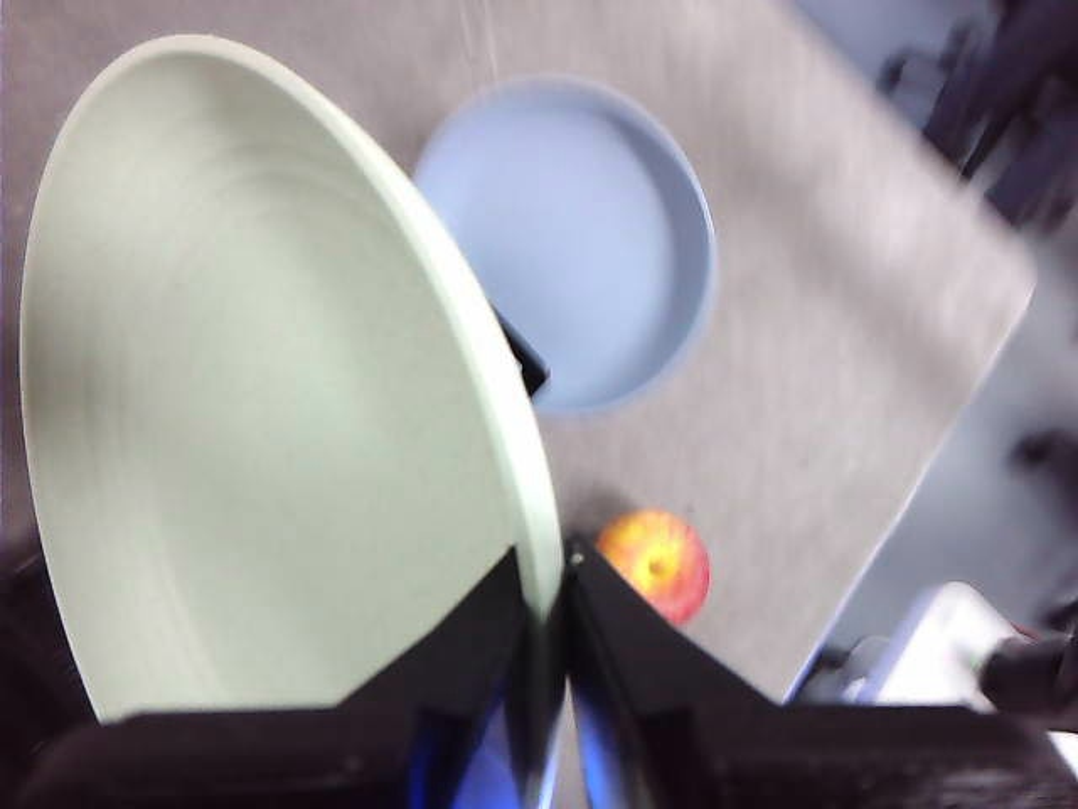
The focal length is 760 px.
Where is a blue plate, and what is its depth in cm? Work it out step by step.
Location: (570, 201)
Endpoints: (505, 84), (659, 373)
Size in the image = sqrt((659 - 505)^2 + (373 - 84)^2) = 327 px
Actual size ≈ 18.5 cm
Distance from the camera = focal length * actual size / size in the image = 760 * 18.5 / 327 = 43.0 cm
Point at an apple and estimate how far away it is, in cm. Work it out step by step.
Location: (657, 551)
Endpoints: (622, 516), (703, 597)
Size in the image = sqrt((703 - 622)^2 + (597 - 516)^2) = 115 px
Actual size ≈ 6.8 cm
Distance from the camera = focal length * actual size / size in the image = 760 * 6.8 / 115 = 44.9 cm
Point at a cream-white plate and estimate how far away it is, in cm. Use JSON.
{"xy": [287, 450], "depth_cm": 18.8}
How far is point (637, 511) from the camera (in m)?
0.48
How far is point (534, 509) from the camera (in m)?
0.10
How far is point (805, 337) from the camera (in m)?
0.64
